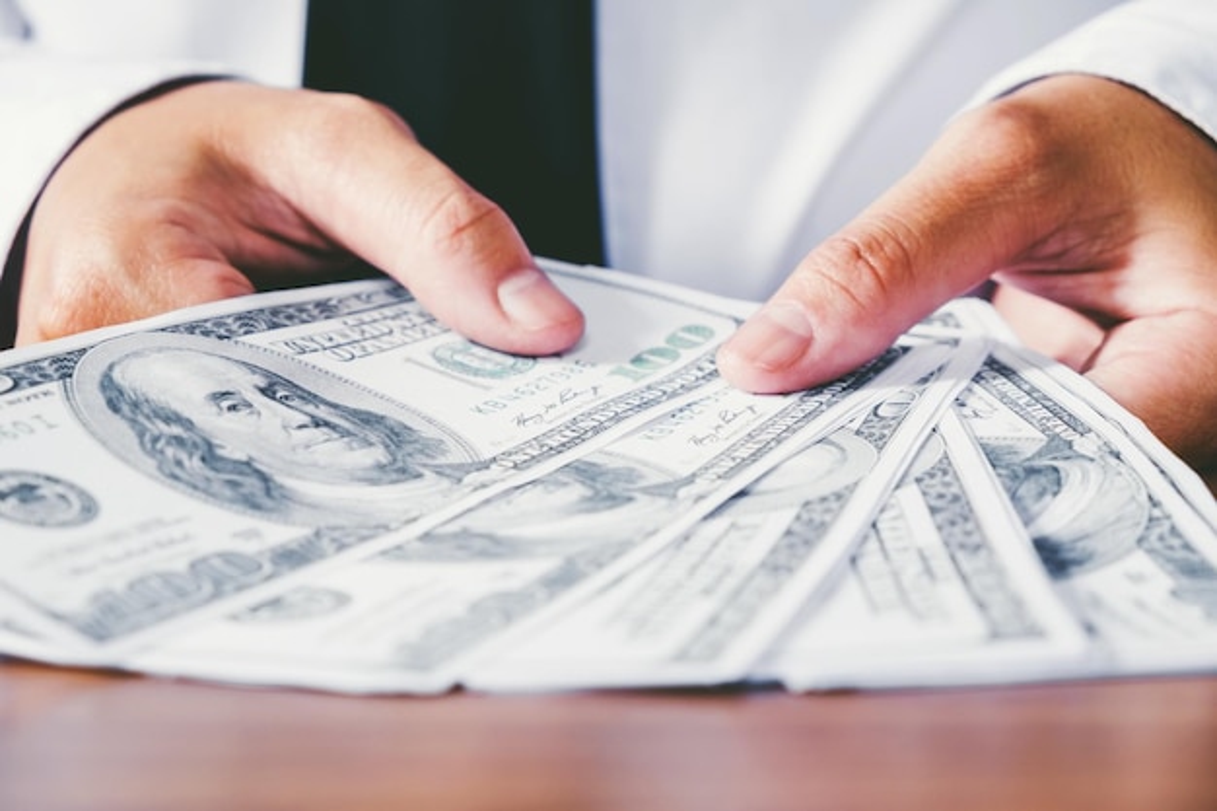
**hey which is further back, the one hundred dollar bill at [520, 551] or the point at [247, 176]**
point at [247, 176]

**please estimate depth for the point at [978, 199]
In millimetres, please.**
372

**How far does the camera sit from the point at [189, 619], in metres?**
0.275

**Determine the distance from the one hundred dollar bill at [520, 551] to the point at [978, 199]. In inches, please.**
5.3

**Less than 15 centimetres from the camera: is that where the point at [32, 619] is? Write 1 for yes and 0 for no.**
0

